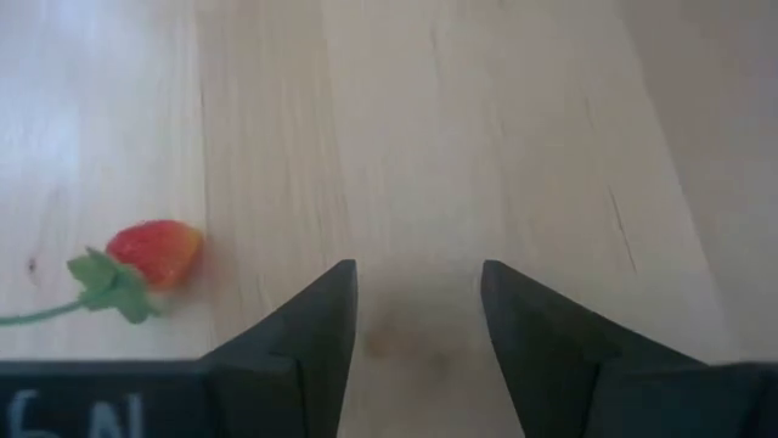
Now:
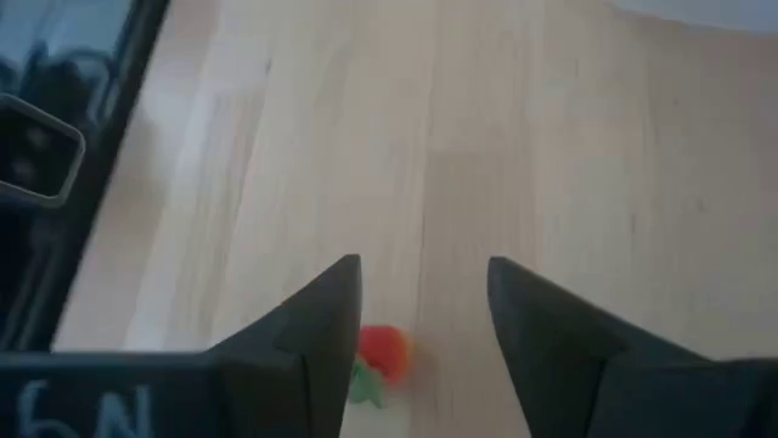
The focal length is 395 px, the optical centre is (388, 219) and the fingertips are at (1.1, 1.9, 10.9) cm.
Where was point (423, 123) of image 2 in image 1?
out of view
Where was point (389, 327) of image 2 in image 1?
[171, 224]
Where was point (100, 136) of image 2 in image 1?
out of view
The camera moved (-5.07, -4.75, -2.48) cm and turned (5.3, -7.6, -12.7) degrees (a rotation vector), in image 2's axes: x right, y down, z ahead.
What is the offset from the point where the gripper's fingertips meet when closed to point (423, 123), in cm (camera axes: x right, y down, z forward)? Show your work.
Same point in image 1: out of view, so can't triangulate
Depth by eye ~ 19.4 cm
Right of the camera = (x - centre x) * depth / focal length = (423 - 388) * 19.4 / 395 = 1.7 cm
Down from the camera = (y - centre y) * depth / focal length = (123 - 219) * 19.4 / 395 = -4.7 cm
Offset = (right, down, depth) - fingertips = (1.7, -4.7, 19.4) - (1.1, 1.9, 10.9) = (0.6, -6.6, 8.5) cm
Between the fingers? no
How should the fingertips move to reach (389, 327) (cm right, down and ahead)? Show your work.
Same point in image 1: (171, 224)
Lens distortion: small
Without the rotation = (171, 224) rotated by (-5.3, 7.6, 12.7) degrees = (235, 220)
Shift in x = 235 - 389 = -154 px
Pixels from centre = 235 - 388 = -153 px
Depth = (focal length * move right - pixels from centre * move ahead) / shift = (395 * (-5.07) - (-153) * (-2.48)) / (-154) = (-2002.65 - 379.44) / (-154) = -2382.09 / (-154) = 15.5 cm
Right of the camera = (x - centre x) * depth / focal length = (389 - 388) * 15.5 / 395 = 0.0 cm
Down from the camera = (y - centre y) * depth / focal length = (327 - 219) * 15.5 / 395 = 4.2 cm
Offset = (right, down, depth) - fingertips = (0.0, 4.2, 15.5) - (1.1, 1.9, 10.9) = (-1.1, 2.3, 4.6) cm
Between the fingers? no
